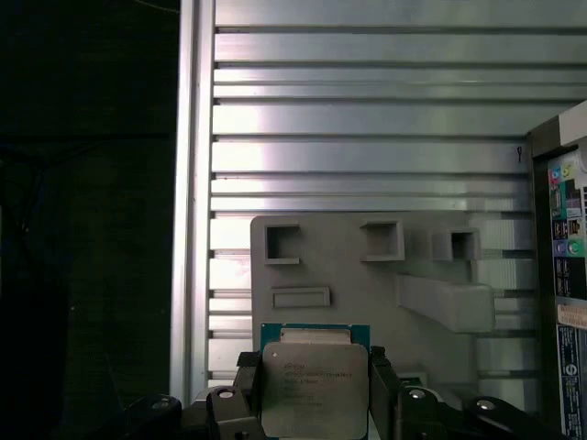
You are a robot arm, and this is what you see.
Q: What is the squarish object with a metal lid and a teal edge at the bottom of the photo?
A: It looks like a computer processor (CPU).
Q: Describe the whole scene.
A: A gripper at the bottom of the view holds a metal-lidded computer chip above a grey fixture with raised rectangular sockets and a protruding block. The fixture sits on a ridged silver metal surface. The left side is dark, and an open container of colourful labelled items is at the right edge.
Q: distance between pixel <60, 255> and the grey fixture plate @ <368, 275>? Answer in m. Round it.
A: The distance is about 1.20 meters.
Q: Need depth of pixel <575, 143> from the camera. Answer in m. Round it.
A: 0.31 meters, roughly.
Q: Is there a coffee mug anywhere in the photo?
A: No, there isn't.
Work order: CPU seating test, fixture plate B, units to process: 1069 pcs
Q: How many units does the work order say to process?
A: 1069 pcs
